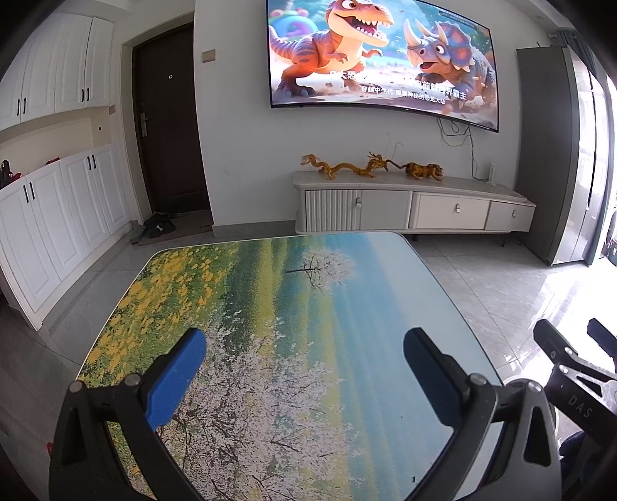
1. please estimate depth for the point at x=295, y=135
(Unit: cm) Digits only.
122.8
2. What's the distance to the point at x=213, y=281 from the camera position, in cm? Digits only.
38.9
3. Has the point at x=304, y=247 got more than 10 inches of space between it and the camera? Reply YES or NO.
YES
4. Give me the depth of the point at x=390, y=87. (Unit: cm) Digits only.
101.0
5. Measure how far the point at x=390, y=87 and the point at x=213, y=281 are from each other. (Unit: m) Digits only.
1.340
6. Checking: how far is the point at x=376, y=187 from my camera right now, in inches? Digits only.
44.5
